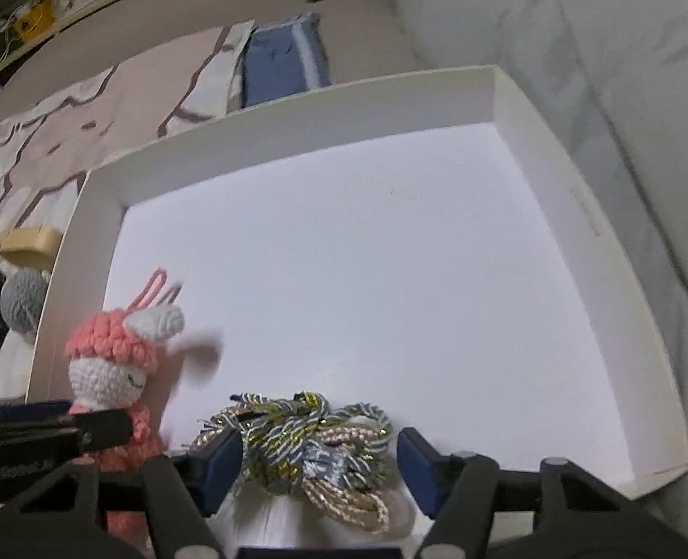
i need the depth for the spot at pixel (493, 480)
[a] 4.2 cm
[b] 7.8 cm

[b]

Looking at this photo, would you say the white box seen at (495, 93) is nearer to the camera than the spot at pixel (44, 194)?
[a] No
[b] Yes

[b]

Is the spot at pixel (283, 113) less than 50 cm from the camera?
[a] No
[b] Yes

[b]

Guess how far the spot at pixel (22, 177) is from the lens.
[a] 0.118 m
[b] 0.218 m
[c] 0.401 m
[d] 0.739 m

[c]

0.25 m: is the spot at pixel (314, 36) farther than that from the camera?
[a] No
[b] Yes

[b]

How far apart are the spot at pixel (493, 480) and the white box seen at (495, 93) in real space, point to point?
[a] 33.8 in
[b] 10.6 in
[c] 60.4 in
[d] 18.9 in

[b]

